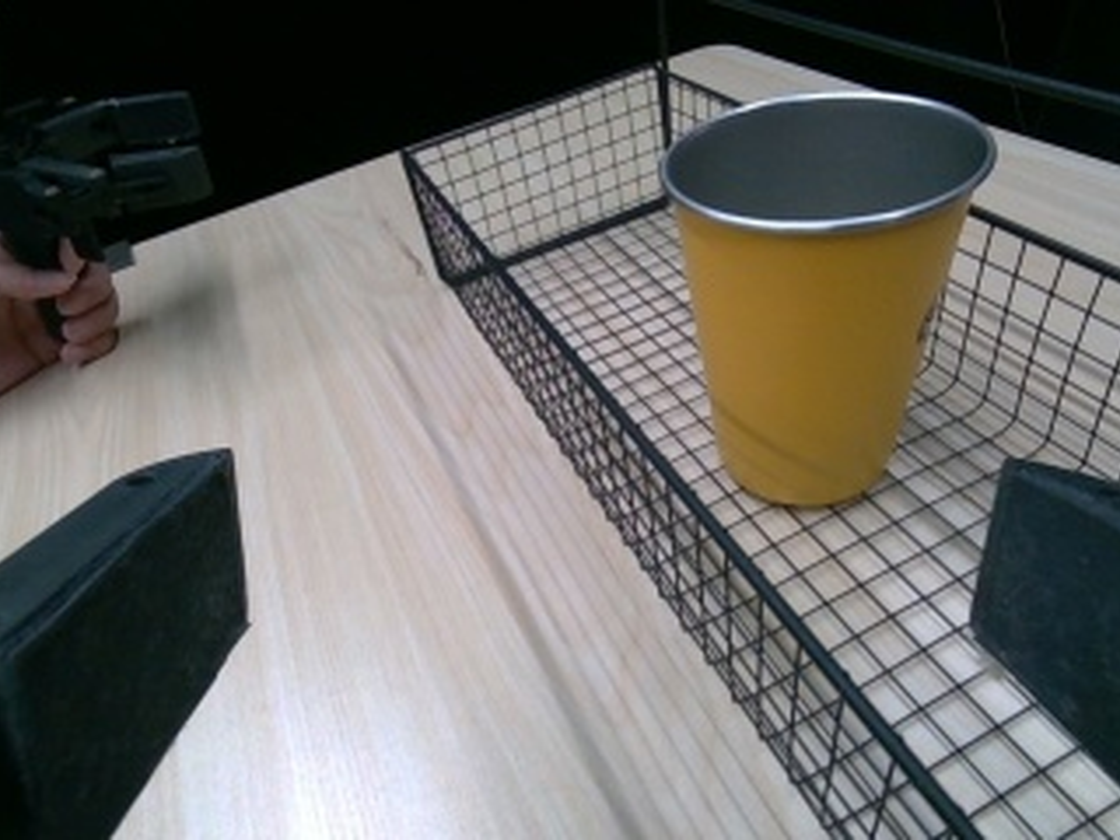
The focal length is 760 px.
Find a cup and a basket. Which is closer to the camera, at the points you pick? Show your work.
Cup: pixel (817, 183), depth ≈ 25.2 cm
Basket: pixel (757, 586), depth ≈ 15.1 cm
Comparison: 15.1 < 25.2
Closer to the camera: basket
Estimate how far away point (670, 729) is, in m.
0.214
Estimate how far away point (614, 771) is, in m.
0.208
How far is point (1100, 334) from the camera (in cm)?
30.0
